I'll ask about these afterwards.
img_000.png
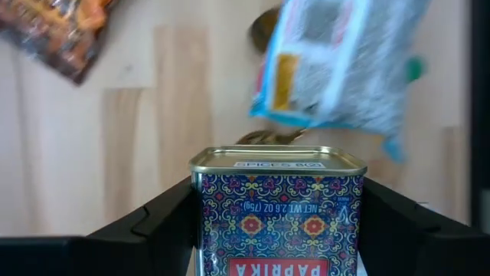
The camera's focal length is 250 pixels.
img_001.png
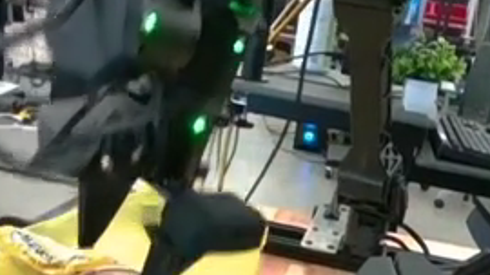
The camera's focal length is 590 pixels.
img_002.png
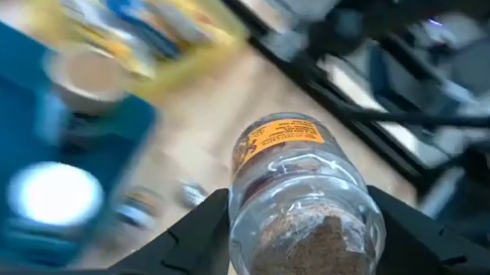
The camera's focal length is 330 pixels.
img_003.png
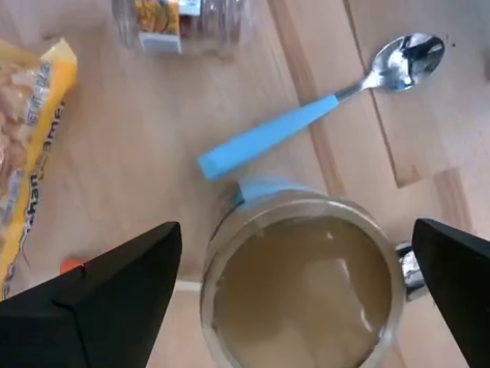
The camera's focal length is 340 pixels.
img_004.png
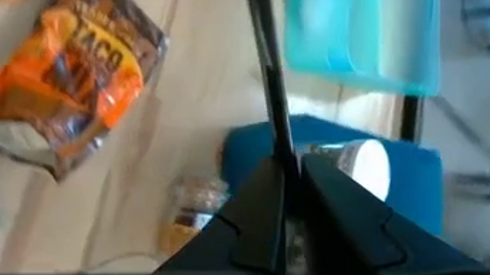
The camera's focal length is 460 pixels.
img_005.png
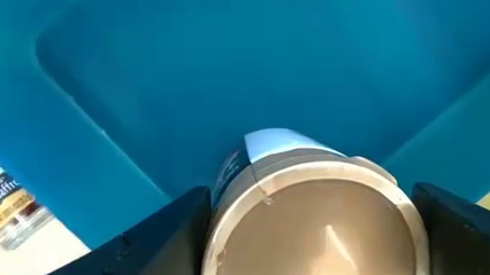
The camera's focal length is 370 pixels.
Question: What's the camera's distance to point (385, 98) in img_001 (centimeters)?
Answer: 67.6 centimetres

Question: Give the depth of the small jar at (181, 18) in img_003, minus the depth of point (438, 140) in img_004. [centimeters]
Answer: -260.1 centimetres

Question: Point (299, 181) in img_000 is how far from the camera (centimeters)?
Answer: 8.2 centimetres

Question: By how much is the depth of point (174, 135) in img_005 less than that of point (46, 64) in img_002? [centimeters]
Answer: 15.6 centimetres

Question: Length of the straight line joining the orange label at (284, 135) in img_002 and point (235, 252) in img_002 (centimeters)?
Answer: 4.0 centimetres

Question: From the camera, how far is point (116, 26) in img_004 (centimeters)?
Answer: 27.3 centimetres

